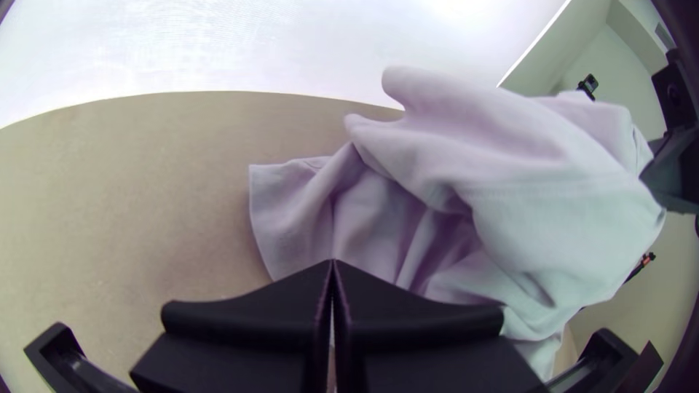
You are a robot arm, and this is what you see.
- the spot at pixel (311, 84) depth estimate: 28.7 cm
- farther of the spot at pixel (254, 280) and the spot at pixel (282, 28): The spot at pixel (282, 28)
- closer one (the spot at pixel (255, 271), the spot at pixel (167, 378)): The spot at pixel (167, 378)
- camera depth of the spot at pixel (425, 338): 3.7 cm
